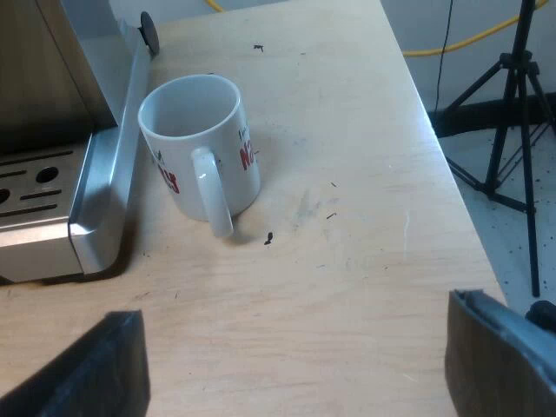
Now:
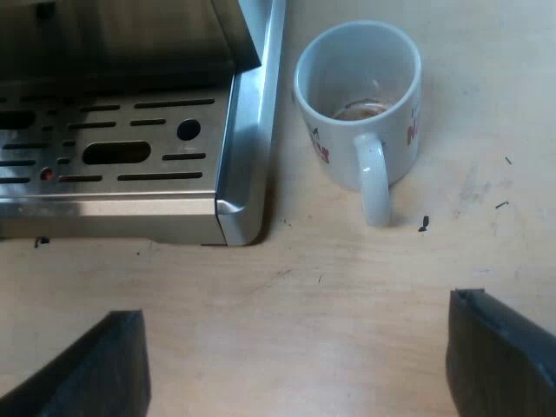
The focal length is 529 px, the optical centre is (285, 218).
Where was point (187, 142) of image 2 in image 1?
[45, 183]
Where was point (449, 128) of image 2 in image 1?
[285, 168]
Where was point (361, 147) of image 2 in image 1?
[196, 157]
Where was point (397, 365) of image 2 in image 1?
[249, 354]
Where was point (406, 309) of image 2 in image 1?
[255, 306]
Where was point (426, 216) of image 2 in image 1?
[270, 232]
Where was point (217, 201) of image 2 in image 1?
[70, 225]
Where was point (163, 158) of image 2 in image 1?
[21, 198]
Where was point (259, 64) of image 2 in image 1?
[115, 125]
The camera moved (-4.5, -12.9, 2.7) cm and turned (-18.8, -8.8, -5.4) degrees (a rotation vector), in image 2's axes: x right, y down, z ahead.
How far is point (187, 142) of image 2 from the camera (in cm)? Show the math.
Same point in image 1: (45, 183)
Lens distortion: small
Corrected for the turn = (45, 183) rotated by (18.8, 8.8, 5.4) degrees = (135, -15)
Parallax in y = -15 - 142 = -157 px
Pixels from centre = -15 - 218 = -233 px
Depth = (focal length · move down - pixels from centre · move ahead) / parallax = (529 · (-12.9) - (-233) · 2.7) / (-157) = (-6824.1 - (-629.1)) / (-157) = -6195 / (-157) = 39.5 cm
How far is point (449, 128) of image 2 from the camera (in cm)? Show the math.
Same point in image 1: (285, 168)
Lens distortion: small
Corrected for the turn = (285, 168) rotated by (18.8, 8.8, 5.4) degrees = (385, -17)
Parallax in y = -17 - 128 = -145 px
Pixels from centre = -17 - 218 = -235 px
Depth = (focal length · move down - pixels from centre · move ahead) / parallax = (529 · (-12.9) - (-235) · 2.7) / (-145) = (-6824.1 - (-634.5)) / (-145) = -6189.6 / (-145) = 42.7 cm
